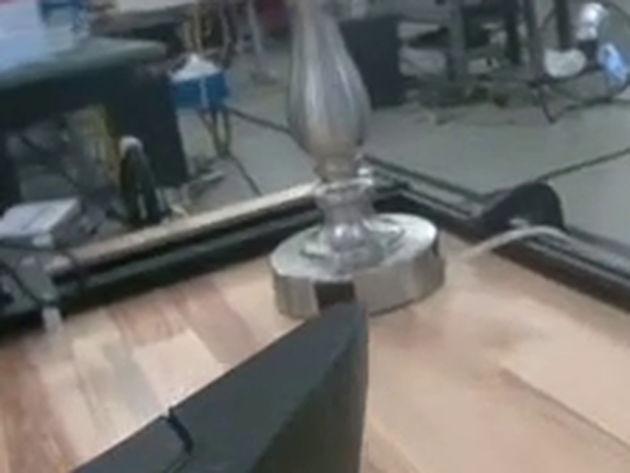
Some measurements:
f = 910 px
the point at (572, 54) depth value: 14.9 ft.
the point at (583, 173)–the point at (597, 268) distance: 10.3 ft.
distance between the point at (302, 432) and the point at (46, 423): 1.8 ft.
